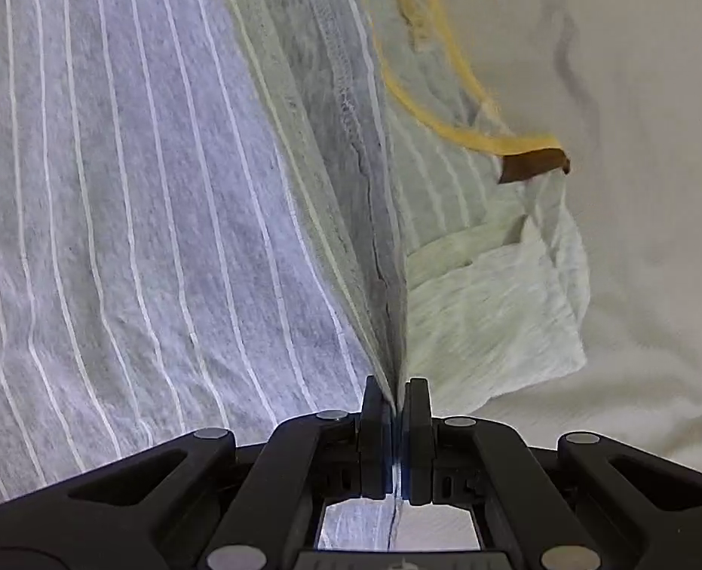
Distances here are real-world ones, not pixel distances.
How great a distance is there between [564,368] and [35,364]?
0.28m

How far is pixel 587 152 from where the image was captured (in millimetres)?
384

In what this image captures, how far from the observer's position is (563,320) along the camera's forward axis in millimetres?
321

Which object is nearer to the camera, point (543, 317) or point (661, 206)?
point (543, 317)

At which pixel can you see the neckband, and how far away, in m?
[432,89], 0.338 m

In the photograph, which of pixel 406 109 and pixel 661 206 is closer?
pixel 406 109

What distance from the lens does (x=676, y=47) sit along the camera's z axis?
1.607ft

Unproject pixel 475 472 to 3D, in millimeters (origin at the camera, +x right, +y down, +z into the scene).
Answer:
(20, 31, 87)

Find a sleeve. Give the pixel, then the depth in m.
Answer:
(485, 307), 0.308 m

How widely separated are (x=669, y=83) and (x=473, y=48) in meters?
0.25

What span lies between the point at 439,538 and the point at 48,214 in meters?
0.24

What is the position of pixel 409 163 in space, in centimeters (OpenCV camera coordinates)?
(3.3, -6.9, 31.5)

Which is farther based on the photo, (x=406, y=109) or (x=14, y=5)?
(x=406, y=109)

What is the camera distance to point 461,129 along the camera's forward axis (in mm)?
339

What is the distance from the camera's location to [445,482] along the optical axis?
3.70 inches

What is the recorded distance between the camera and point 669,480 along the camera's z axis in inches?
2.68

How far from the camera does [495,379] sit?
0.982ft

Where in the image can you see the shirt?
[71, 119]

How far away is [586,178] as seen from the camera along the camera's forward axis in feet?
1.24

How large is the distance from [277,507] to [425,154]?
281 mm
